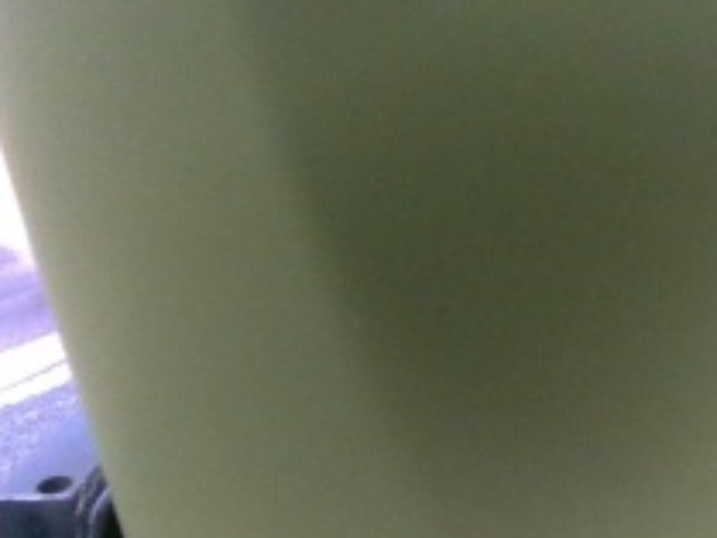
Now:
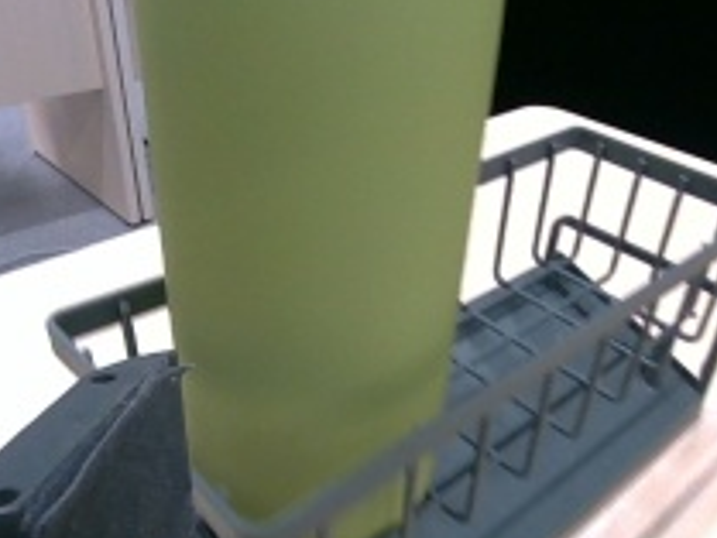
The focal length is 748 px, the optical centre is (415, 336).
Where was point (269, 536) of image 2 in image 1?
out of view
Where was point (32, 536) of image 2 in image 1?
on the gripper
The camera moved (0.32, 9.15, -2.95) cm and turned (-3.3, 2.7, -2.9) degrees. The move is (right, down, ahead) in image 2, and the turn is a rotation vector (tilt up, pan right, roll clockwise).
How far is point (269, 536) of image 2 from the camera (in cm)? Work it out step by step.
Same point in image 1: out of view, so can't triangulate
Estimated depth ≈ 13.8 cm
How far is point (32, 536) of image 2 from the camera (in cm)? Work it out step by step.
Same point in image 1: it moves with the camera, so can't triangulate
Estimated depth ≈ 6.5 cm
